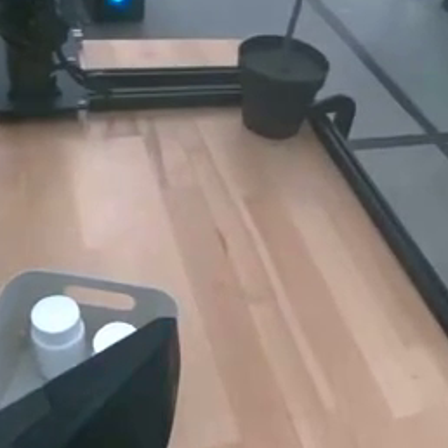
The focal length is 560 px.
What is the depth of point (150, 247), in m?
0.60
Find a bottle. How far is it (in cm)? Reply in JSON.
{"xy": [59, 348], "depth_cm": 44.0}
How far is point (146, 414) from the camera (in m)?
0.09
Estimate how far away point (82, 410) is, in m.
0.07
